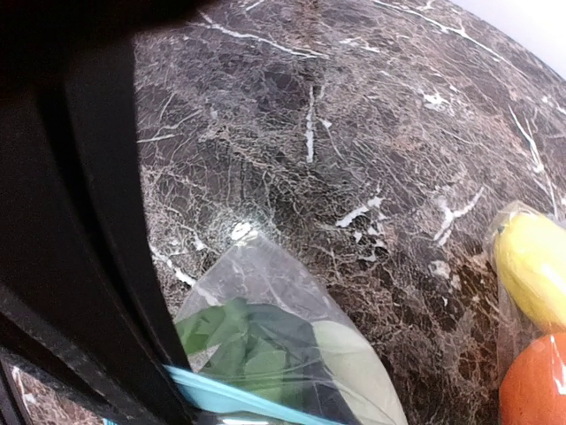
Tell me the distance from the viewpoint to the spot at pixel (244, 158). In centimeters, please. Approx. 23.4 centimeters
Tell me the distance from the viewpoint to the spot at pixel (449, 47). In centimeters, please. Approx. 27.8 centimeters
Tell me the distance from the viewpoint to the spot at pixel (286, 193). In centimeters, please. Approx. 21.7 centimeters
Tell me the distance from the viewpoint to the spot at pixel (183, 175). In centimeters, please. Approx. 23.3 centimeters
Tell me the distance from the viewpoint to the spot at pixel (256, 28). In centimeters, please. Approx. 31.1 centimeters
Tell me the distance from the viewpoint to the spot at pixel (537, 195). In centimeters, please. Approx. 19.6 centimeters
